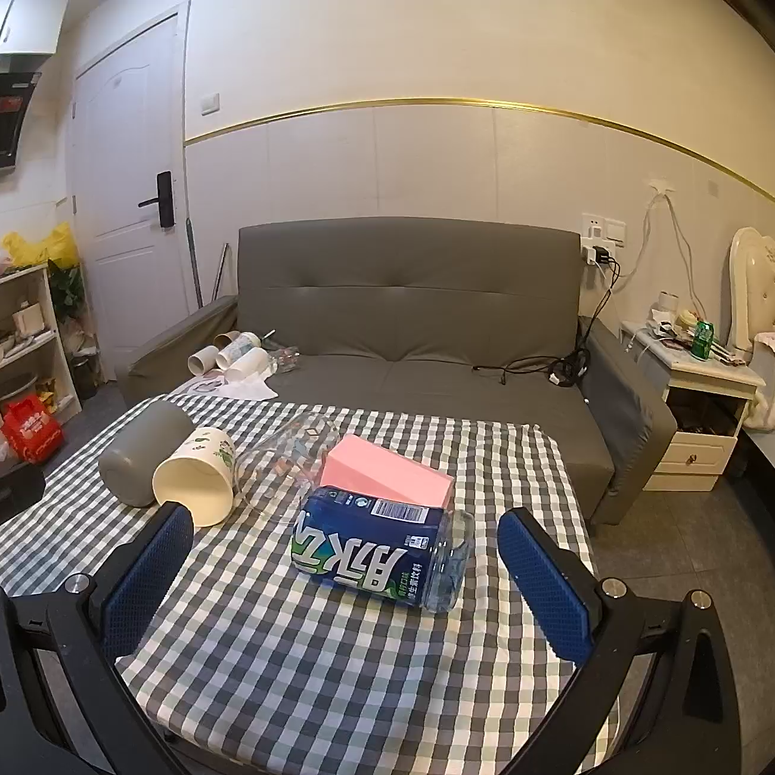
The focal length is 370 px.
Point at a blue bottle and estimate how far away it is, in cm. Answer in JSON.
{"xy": [405, 552], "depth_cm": 19.6}
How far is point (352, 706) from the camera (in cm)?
15.8
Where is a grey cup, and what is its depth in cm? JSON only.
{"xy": [133, 456], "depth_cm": 29.4}
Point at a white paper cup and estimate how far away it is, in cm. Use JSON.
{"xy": [196, 477], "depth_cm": 28.9}
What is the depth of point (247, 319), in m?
1.267
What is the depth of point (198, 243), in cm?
134.2
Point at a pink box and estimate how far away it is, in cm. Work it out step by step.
Position in the image: (358, 467)
Edge pixels: (327, 457), (452, 484)
Apparent size = sqrt((452 - 327)^2 + (484 - 457)^2) = 128 px
Real size: about 9.8 cm
Distance = focal length * real size / apparent size = 370 * 9.8 / 128 = 28.3 cm
